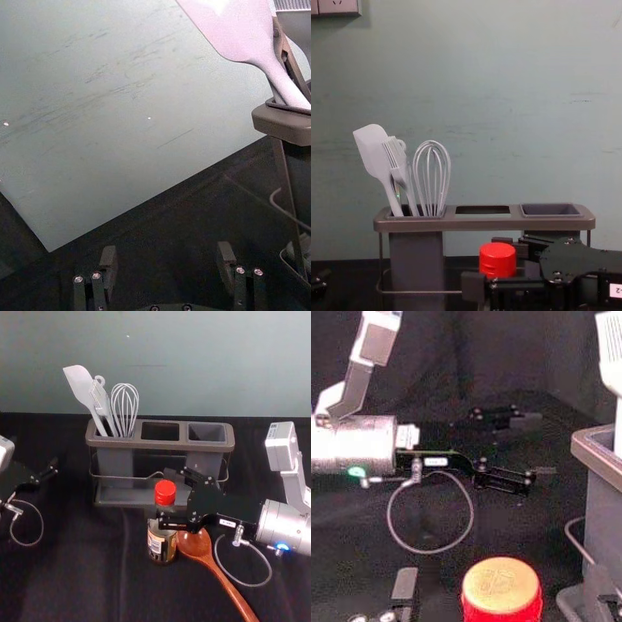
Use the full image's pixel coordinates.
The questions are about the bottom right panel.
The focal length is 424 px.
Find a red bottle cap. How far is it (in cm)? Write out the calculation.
Position in the image: (501, 606)
Edges: (462, 607), (543, 607)
Apparent size = 543 - 462 = 81 px
Physical size ≈ 3.0 cm
Depth = focal length * physical size / apparent size = 424 * 3.0 / 81 = 15.7 cm
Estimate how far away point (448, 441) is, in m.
0.400
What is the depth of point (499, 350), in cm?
84.5
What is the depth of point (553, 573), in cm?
39.9
